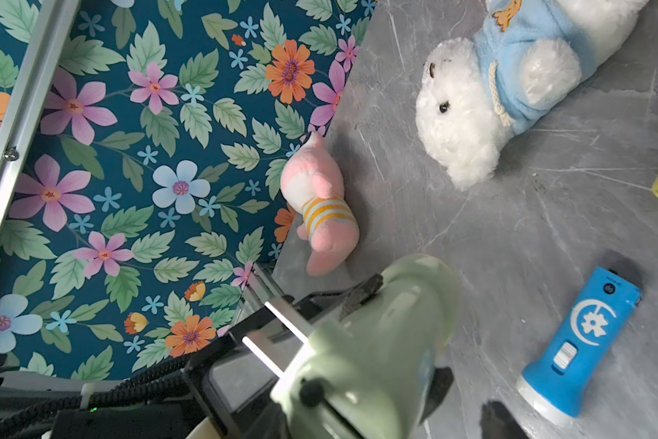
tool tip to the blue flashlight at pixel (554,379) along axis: 14 centimetres
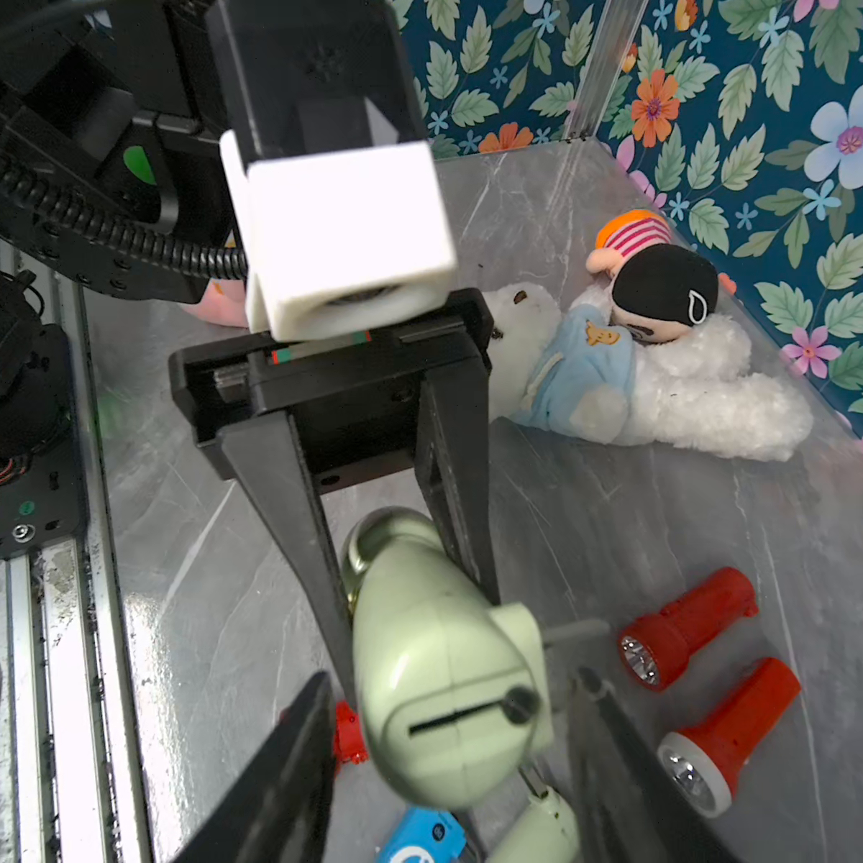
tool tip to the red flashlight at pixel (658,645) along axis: 19 centimetres
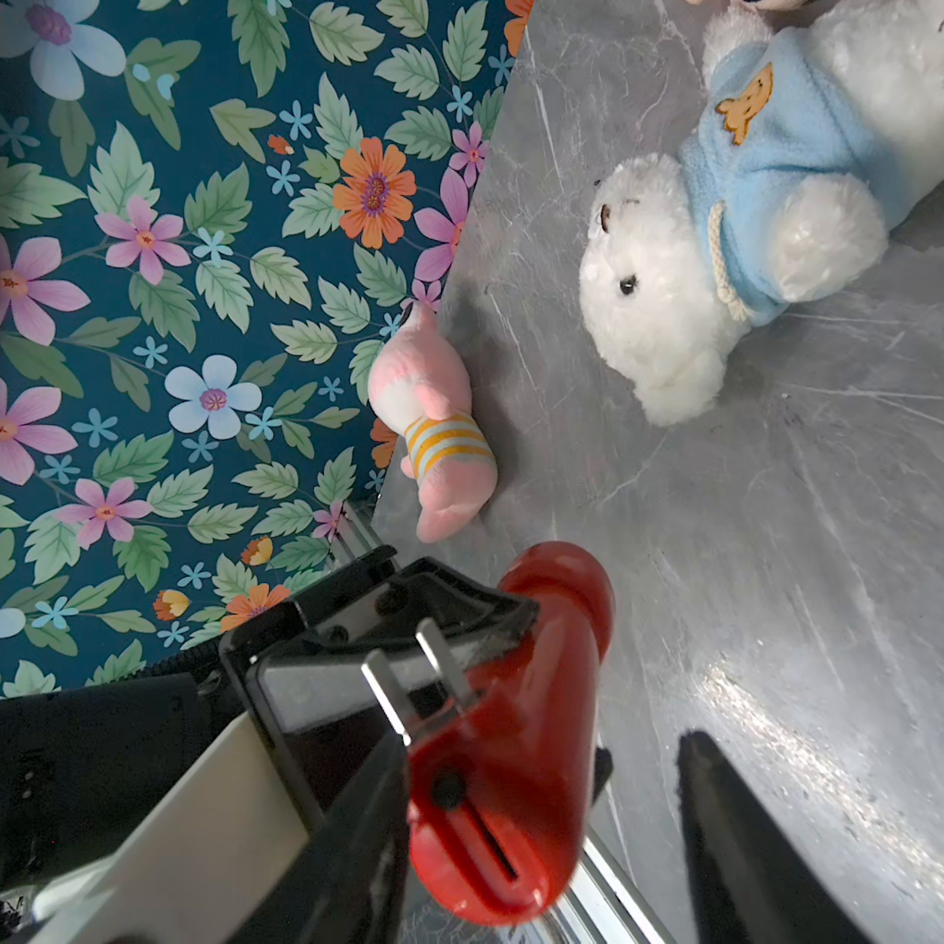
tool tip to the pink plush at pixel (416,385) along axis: 37 centimetres
